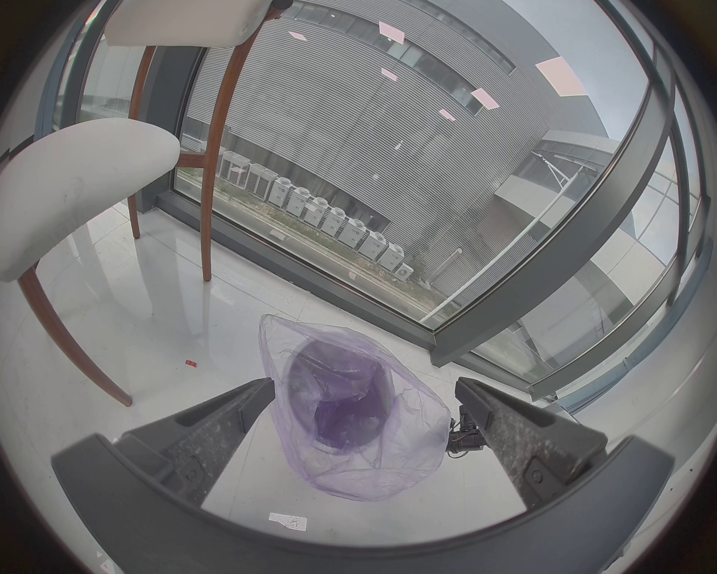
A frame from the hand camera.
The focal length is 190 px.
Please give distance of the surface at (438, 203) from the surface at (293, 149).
Around 477 millimeters.
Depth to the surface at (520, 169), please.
Around 439 millimeters.
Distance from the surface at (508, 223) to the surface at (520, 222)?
Around 51 millimeters.
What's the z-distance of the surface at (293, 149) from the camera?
Around 495 millimeters.
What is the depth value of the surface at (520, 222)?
Around 548 millimeters.
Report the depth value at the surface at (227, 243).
Around 620 millimeters.
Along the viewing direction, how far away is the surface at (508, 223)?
Around 559 millimeters.
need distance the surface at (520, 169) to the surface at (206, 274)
Around 1022 millimeters.
